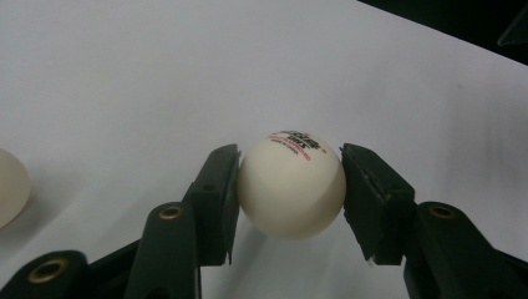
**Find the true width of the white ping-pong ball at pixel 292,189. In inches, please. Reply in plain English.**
The white ping-pong ball at pixel 292,189: about 1.3in.

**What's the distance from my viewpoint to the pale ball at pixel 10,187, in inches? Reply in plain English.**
Roughly 4.3in from the viewpoint.

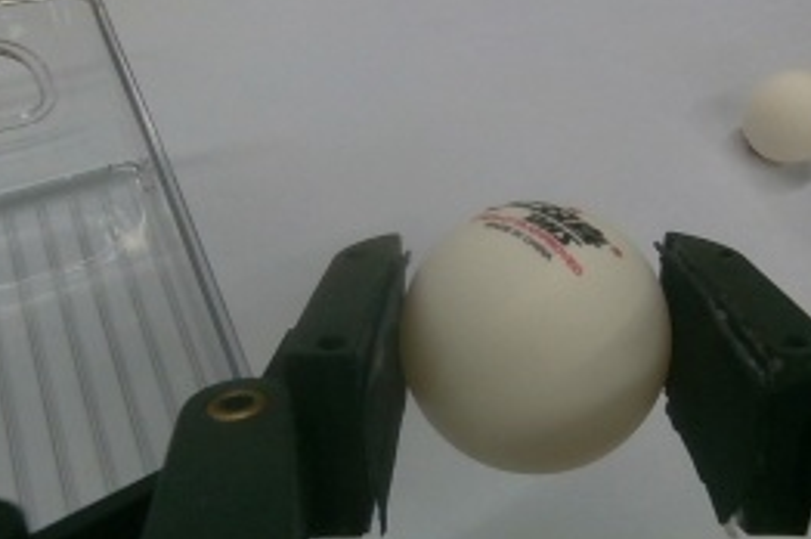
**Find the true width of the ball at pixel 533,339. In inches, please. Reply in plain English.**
The ball at pixel 533,339: about 1.3in.

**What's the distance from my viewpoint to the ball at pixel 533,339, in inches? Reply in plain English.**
Roughly 2.9in from the viewpoint.

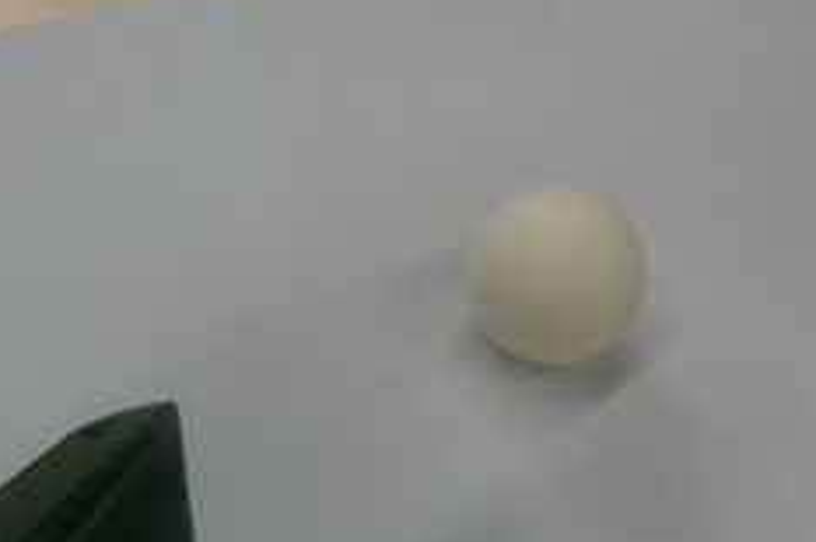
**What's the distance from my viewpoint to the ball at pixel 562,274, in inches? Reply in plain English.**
Roughly 6.2in from the viewpoint.

